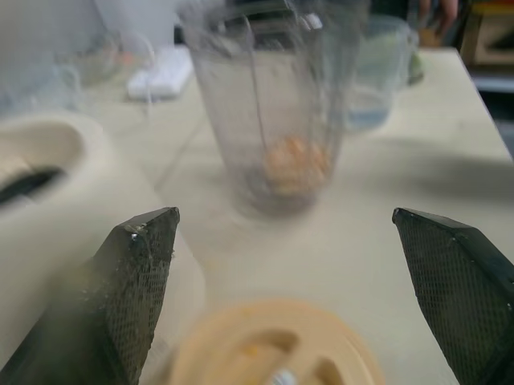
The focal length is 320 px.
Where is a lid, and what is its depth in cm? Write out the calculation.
Position in the image: (271, 341)
Endpoints: (184, 342), (361, 342)
Size in pixels = 361 - 184 = 177 px
Actual size: about 10.8 cm
Depth = focal length * actual size / size in pixels = 320 * 10.8 / 177 = 19.5 cm
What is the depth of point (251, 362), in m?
0.184
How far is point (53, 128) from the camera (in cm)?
17.4
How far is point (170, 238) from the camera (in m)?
0.094
